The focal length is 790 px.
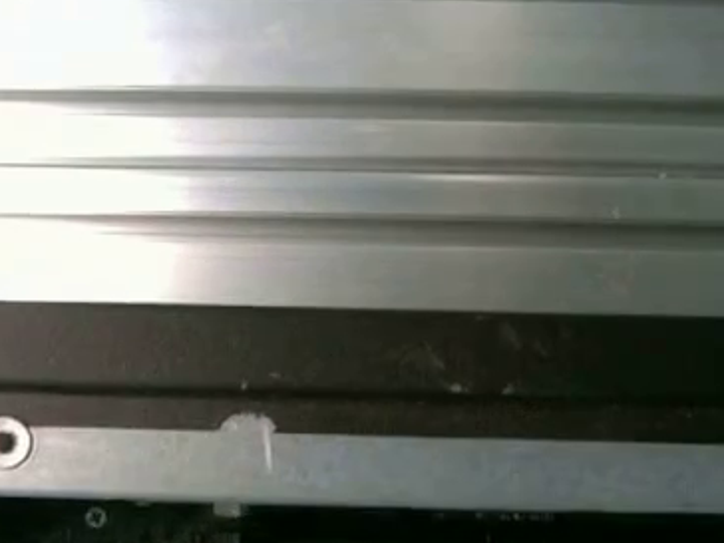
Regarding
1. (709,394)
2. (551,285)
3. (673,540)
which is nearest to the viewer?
(709,394)

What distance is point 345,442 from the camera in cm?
7.3

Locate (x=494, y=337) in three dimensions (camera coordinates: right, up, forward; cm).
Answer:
(1.2, -0.6, 7.2)

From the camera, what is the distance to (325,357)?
7.3 centimetres

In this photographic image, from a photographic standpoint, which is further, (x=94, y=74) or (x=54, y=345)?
(x=94, y=74)

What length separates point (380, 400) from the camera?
0.240 feet

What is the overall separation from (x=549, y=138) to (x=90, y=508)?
6.96 inches

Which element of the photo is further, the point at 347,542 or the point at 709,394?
the point at 347,542

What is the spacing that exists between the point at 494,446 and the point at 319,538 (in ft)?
0.518

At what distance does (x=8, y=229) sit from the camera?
25.7 centimetres

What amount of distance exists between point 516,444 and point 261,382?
2.4cm

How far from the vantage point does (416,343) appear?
7.3cm

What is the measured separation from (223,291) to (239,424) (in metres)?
0.182

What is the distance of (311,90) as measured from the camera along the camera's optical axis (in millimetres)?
257

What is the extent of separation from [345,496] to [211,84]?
207 millimetres

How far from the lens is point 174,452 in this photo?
74mm

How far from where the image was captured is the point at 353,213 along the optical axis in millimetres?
253

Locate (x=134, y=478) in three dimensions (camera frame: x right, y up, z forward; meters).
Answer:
(-0.021, -0.019, 0.074)

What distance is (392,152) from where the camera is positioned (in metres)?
0.254

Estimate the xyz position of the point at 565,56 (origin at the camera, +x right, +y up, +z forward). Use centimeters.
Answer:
(6.5, 6.8, 25.3)

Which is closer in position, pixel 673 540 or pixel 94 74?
pixel 673 540

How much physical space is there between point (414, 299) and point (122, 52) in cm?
12.3

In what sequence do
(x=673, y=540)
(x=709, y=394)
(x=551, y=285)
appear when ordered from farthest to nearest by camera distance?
(x=551, y=285) > (x=673, y=540) > (x=709, y=394)
